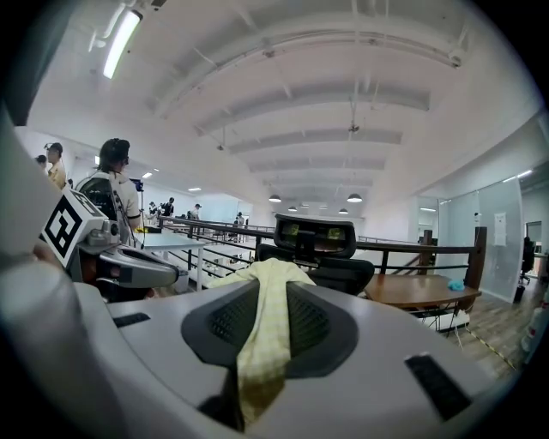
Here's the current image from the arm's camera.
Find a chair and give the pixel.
(322, 249)
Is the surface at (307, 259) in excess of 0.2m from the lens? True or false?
true
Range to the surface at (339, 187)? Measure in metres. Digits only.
5.31
